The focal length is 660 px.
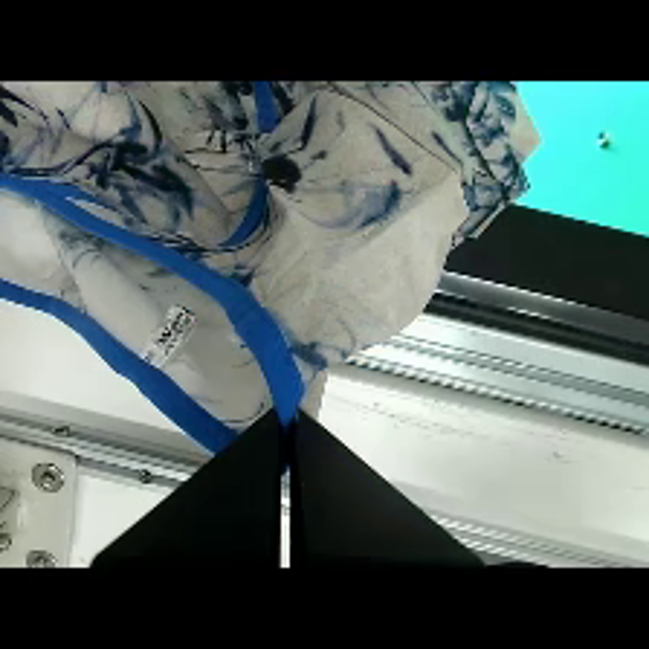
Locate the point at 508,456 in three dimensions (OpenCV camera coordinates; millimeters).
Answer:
(127, 55, 372)

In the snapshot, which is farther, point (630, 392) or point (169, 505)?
point (630, 392)

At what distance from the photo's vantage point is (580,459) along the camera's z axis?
14.47 inches

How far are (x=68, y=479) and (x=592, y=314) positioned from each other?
12.13 inches

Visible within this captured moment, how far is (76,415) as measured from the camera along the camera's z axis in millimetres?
397

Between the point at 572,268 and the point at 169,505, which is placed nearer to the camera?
the point at 169,505

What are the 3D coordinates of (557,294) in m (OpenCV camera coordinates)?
(0.137, -0.032, 0.331)

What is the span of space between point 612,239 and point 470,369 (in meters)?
0.093

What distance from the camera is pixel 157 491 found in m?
0.410

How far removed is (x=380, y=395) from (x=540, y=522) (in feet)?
0.409

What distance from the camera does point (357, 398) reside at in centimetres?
36.9

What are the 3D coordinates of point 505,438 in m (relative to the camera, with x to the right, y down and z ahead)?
(0.124, 0.045, 0.368)

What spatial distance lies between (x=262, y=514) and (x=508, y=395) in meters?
0.269

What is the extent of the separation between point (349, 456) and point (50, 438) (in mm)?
313

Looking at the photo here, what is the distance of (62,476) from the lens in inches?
15.80

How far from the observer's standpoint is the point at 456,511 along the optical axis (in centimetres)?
39.2

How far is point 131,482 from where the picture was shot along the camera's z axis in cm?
40.9

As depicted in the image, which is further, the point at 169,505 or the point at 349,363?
the point at 349,363

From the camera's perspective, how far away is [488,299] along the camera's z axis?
1.106ft

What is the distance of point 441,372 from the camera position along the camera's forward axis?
358 mm

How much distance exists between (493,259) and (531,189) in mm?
36
